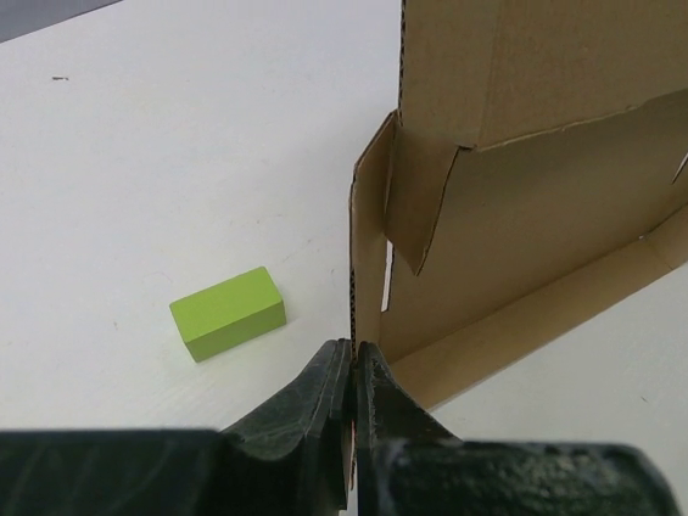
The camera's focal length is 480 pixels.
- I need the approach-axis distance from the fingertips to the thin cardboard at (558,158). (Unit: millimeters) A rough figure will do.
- 82 millimeters
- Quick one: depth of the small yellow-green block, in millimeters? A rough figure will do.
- 232 millimeters
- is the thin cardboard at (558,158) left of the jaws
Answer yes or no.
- no
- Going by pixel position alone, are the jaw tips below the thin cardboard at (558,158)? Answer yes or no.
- yes
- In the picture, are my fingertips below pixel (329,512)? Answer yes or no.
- no
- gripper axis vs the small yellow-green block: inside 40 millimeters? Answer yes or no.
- no
